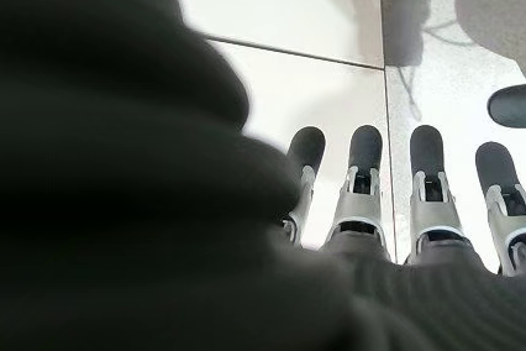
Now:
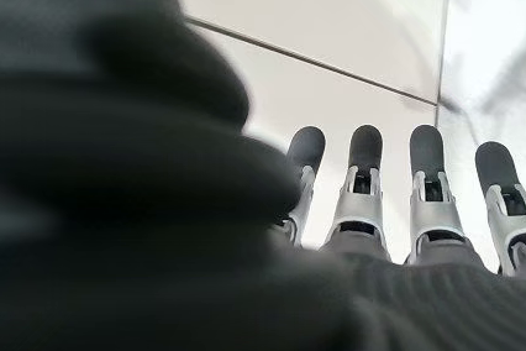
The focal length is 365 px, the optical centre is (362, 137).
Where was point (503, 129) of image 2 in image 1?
[447, 83]
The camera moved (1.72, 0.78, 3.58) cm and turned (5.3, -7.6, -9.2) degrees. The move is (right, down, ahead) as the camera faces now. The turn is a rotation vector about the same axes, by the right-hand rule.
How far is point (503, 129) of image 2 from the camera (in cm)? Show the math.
Same point in image 1: (447, 83)
Lens distortion: small
Corrected for the turn = (447, 83) rotated by (-5.3, 7.6, 9.2) degrees = (504, 134)
Disparity in y = 134 - 129 = 5 px, too small to triangulate
Depth ≈ 52.2 cm
